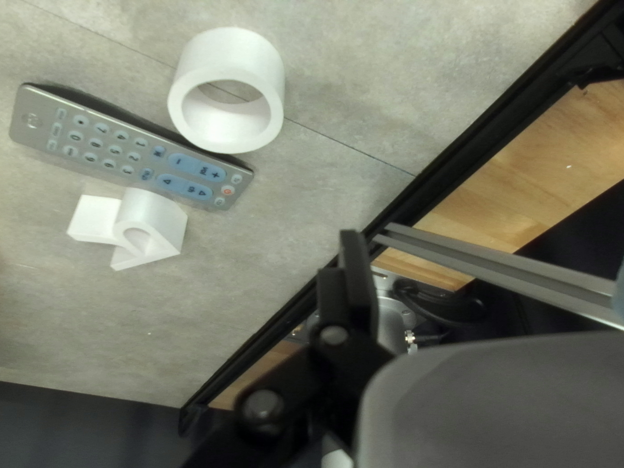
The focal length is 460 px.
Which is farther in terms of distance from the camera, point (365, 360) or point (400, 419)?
point (365, 360)

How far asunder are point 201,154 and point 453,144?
181mm

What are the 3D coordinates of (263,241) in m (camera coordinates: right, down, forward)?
(-0.045, 0.007, 0.433)

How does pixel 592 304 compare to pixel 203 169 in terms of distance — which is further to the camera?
pixel 203 169

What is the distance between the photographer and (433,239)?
1.088 feet

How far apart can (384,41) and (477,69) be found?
0.064 metres

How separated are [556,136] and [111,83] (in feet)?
1.019

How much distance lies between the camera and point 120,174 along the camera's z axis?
331 millimetres

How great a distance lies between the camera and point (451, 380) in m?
0.078

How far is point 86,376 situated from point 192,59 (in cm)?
57.3

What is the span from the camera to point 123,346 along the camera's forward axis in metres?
0.601

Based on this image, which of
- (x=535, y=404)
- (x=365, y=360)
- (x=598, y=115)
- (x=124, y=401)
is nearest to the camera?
(x=535, y=404)

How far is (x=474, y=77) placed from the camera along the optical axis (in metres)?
0.301

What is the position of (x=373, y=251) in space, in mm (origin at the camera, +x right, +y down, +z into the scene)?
(55, 15, 417)

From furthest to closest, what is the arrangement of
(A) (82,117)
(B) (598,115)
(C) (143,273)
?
(C) (143,273) → (B) (598,115) → (A) (82,117)

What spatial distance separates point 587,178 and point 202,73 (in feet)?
1.016

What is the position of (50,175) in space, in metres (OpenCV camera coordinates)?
(-0.201, -0.045, 0.367)

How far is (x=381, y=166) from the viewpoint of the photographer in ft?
1.183

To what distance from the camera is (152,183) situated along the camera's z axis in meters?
0.340

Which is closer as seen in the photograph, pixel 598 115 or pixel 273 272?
pixel 598 115

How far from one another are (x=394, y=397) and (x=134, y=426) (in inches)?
35.16

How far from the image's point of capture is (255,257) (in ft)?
1.487

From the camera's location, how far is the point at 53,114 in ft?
0.948
